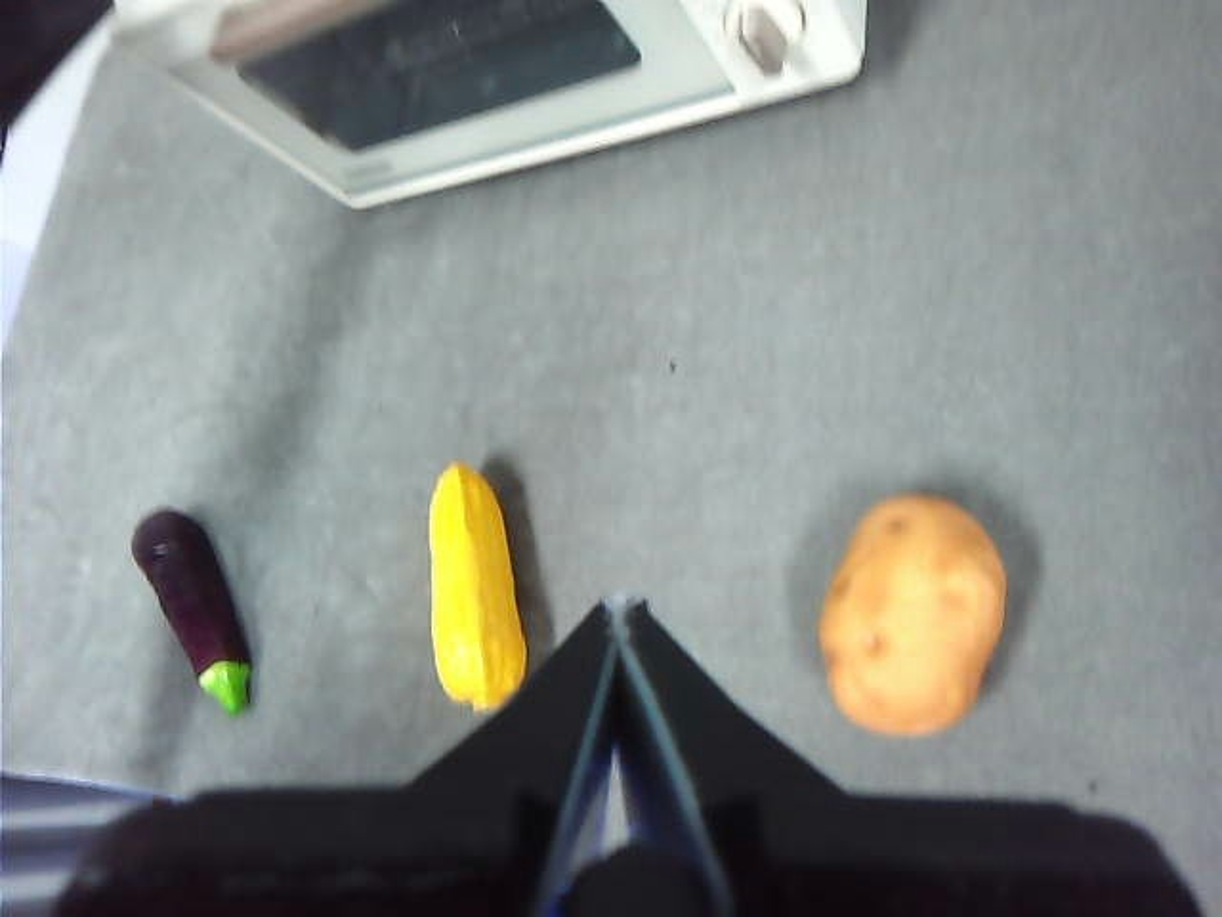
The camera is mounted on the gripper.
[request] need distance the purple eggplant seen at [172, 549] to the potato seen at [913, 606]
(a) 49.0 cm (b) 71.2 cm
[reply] a
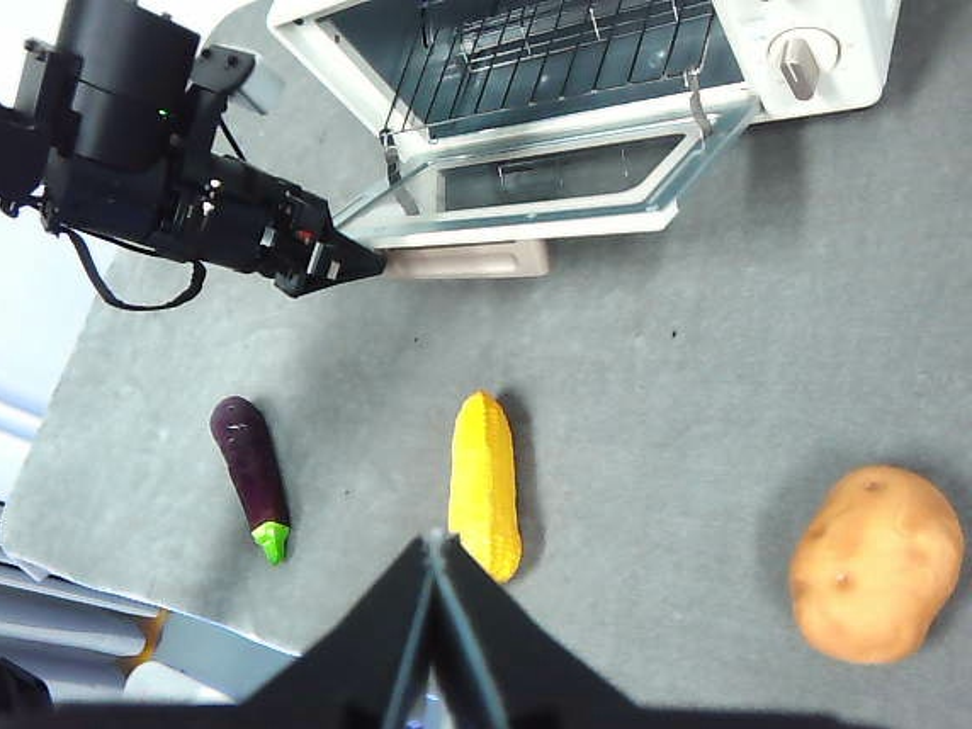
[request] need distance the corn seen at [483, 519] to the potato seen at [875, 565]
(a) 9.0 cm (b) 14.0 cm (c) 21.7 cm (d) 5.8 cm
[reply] c
